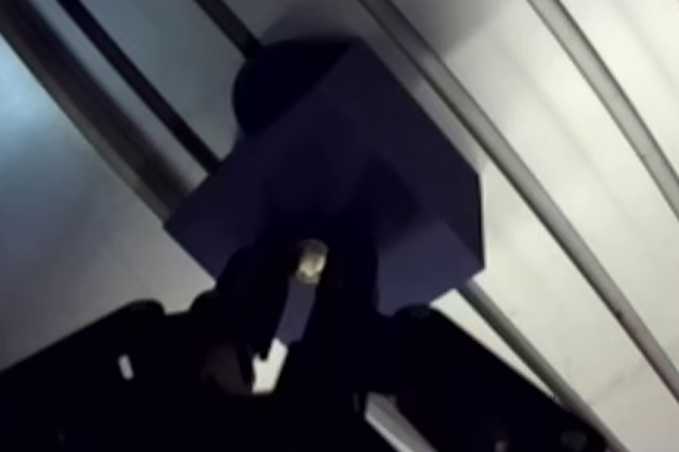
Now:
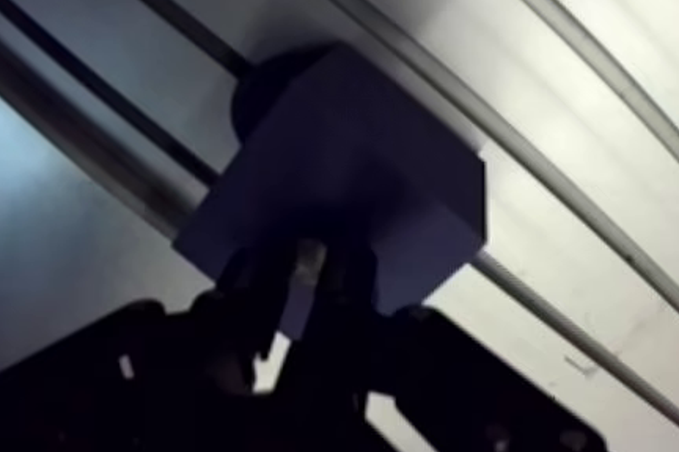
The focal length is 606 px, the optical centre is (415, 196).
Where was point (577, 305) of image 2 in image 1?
[560, 352]
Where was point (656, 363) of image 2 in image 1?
[626, 418]
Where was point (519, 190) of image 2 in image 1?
[525, 234]
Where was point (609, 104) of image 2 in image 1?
[629, 164]
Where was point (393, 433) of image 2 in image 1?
hidden
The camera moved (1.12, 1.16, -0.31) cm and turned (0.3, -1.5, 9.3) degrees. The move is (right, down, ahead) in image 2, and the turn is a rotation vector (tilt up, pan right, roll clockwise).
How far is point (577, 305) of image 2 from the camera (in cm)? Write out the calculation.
Match in image 1: (560, 352)
Lens distortion: too large to triangulate
Estimated depth: about 28.0 cm
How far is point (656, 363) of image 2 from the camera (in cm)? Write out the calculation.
Match in image 1: (626, 418)
Lens distortion: too large to triangulate
Estimated depth: about 29.6 cm
